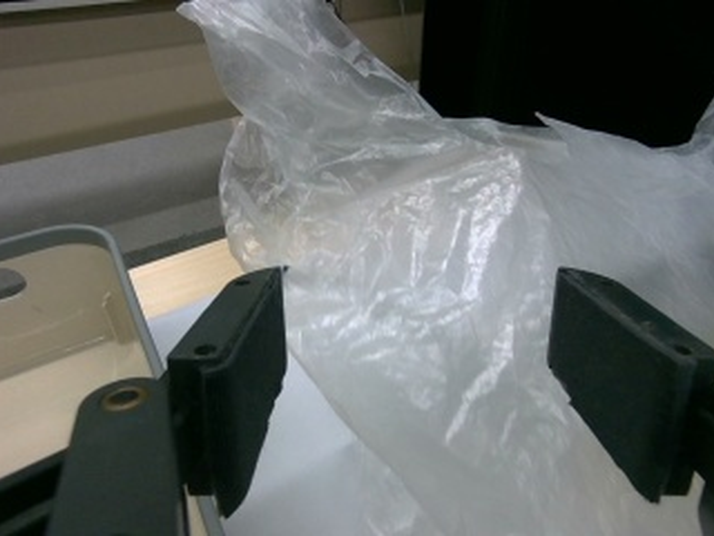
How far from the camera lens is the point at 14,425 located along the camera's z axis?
285mm

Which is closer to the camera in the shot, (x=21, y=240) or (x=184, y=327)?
(x=21, y=240)

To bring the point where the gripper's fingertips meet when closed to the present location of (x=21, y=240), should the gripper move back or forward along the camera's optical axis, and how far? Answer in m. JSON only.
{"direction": "forward", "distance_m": 0.170}

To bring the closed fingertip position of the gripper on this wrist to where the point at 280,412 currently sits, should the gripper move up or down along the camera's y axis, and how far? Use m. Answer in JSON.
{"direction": "down", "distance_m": 0.078}

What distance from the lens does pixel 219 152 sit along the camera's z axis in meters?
2.16

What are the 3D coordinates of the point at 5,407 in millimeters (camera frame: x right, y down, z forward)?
(-208, 83, 295)

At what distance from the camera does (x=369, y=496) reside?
9.79 inches

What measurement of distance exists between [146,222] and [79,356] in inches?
60.04

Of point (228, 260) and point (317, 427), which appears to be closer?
point (317, 427)

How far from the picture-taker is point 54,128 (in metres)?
1.35

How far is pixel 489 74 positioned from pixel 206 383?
1.42 metres

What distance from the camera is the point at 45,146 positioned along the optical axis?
1.36 m

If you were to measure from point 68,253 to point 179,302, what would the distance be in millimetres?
104

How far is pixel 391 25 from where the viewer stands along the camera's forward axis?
63.07 inches

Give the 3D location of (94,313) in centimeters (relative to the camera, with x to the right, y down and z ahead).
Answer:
(-17.0, 3.0, 32.2)

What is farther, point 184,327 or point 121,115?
point 121,115

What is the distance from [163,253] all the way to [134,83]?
1.675ft

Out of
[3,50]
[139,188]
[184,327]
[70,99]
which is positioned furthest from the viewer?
[139,188]

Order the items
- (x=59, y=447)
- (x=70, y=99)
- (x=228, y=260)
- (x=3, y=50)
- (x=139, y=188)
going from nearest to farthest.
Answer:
(x=59, y=447) → (x=228, y=260) → (x=3, y=50) → (x=70, y=99) → (x=139, y=188)

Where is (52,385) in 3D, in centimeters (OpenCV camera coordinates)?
(-18.8, 7.3, 30.7)

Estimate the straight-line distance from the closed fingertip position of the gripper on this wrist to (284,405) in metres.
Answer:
0.20

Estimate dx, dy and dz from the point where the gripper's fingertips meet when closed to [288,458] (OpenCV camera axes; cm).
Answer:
(-5.2, 9.7, 15.4)

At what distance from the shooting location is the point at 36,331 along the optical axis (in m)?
0.31

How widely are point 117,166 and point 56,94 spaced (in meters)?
0.79

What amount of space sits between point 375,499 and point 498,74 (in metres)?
1.29

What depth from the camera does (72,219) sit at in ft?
5.70

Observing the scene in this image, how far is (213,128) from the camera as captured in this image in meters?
2.35
